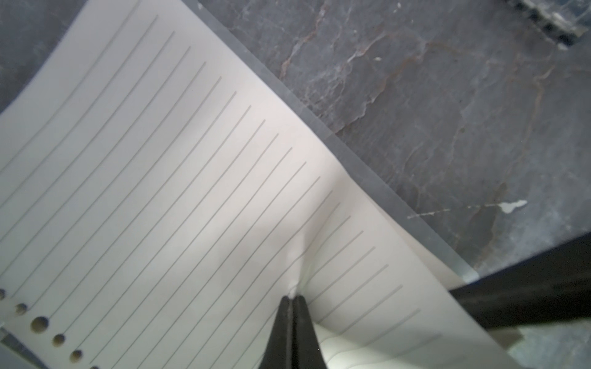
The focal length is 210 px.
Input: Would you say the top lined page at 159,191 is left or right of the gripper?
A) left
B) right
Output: A
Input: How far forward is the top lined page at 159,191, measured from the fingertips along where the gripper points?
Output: 16 mm.
